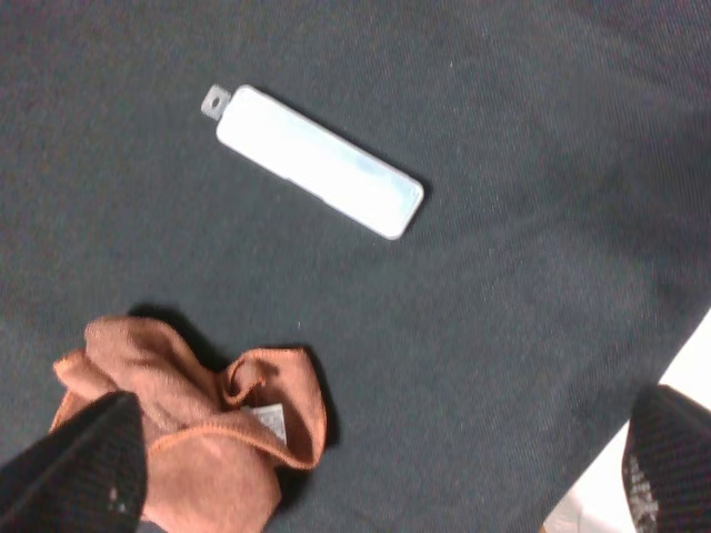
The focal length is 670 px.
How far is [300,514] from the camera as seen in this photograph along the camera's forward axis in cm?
42.3

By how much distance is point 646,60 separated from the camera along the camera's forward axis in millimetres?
382

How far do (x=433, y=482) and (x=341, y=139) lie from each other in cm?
21.5

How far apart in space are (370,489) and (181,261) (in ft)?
0.603

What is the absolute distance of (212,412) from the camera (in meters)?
0.387

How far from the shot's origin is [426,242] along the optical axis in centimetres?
40.6

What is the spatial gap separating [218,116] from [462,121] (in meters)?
0.150

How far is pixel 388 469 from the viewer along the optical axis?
0.415 m

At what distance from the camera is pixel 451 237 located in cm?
40.4

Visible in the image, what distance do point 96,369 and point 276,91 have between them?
0.644 ft

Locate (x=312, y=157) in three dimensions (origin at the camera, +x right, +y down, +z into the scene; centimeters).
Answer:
(-2.6, -6.3, 40.7)

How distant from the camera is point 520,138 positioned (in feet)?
1.298

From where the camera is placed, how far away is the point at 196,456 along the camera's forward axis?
1.248ft

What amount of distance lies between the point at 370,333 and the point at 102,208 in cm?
18.8

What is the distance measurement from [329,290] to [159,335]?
10.6 centimetres

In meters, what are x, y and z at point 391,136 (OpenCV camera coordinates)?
(0.022, -0.076, 0.406)

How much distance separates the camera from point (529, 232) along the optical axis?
398 millimetres

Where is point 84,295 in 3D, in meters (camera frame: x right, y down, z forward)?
(-0.173, 0.021, 0.436)
